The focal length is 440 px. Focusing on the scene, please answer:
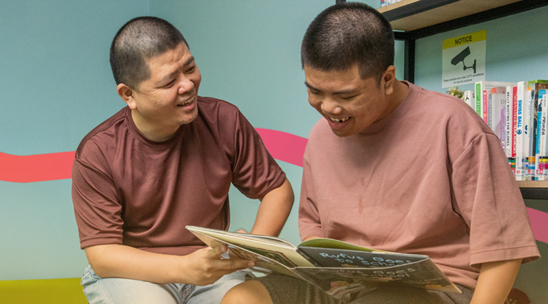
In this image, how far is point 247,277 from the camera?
102cm

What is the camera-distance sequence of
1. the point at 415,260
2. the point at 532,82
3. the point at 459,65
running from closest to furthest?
the point at 415,260 < the point at 532,82 < the point at 459,65

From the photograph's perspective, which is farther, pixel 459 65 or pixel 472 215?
pixel 459 65

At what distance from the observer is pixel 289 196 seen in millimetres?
1296

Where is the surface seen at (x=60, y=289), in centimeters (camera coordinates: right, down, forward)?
(-113, 73, 233)

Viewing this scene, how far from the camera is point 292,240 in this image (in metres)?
2.27

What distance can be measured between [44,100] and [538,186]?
7.91 feet

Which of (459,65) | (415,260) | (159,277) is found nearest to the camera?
(415,260)

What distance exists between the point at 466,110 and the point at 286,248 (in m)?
0.49

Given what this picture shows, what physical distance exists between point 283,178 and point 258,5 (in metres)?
1.40

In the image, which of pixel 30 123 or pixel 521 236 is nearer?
pixel 521 236

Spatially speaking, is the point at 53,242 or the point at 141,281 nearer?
the point at 141,281

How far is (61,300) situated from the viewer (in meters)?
2.16

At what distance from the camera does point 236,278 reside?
3.86ft

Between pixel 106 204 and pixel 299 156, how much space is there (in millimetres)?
1235

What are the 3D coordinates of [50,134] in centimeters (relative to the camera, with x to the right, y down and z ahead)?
(-127, -10, 249)

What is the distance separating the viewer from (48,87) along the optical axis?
8.17 ft

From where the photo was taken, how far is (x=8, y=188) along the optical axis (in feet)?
7.80

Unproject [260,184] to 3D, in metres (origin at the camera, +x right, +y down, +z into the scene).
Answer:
(-0.04, 0.09, 1.28)

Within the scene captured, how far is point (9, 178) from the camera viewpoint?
2.39m

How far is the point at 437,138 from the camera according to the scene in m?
0.89

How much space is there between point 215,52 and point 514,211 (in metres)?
2.16

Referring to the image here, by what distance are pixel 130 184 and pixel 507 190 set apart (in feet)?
2.93
